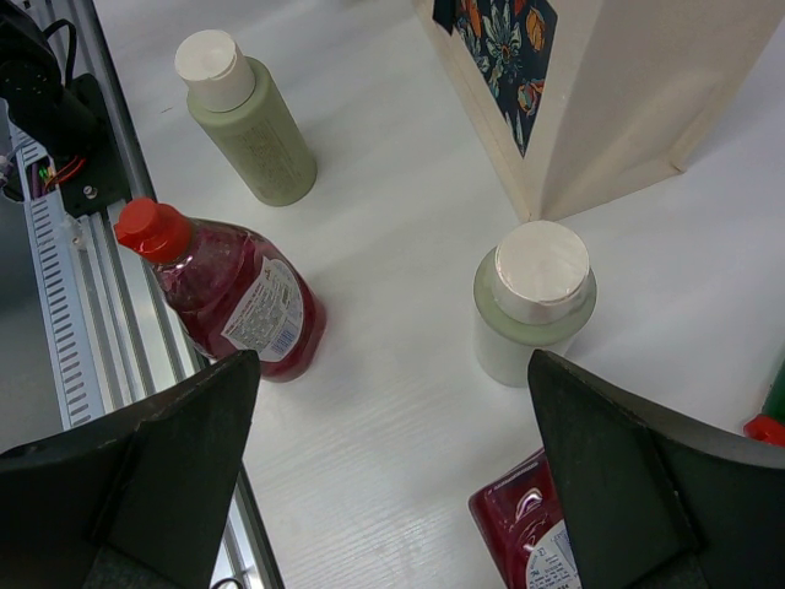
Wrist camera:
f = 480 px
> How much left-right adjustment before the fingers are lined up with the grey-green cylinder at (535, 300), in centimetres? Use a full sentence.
Seen from the wrist camera, the grey-green cylinder at (535, 300) is offset from the fingertips by 7.1 centimetres to the right.
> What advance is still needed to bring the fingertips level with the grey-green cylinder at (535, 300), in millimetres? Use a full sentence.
The grey-green cylinder at (535, 300) lies ahead of the gripper tips, along the gripper axis, by 72 millimetres.
